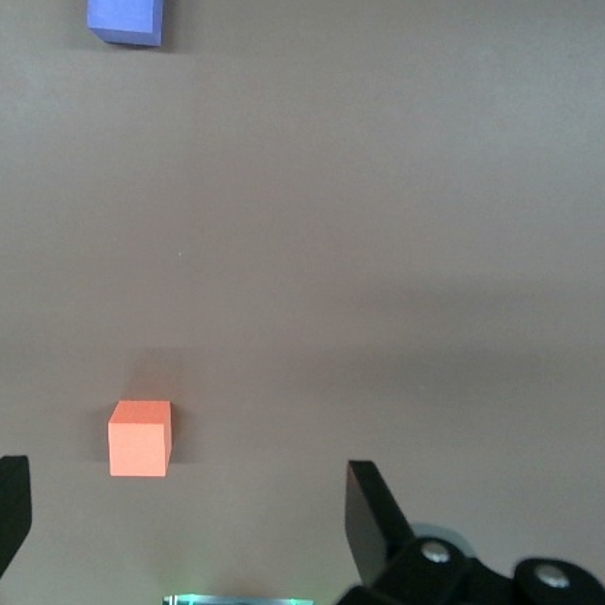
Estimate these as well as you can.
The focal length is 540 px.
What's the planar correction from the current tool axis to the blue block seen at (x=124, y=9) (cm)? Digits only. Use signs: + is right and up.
(-8.1, 26.2)
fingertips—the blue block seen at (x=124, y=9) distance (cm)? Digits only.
44.8
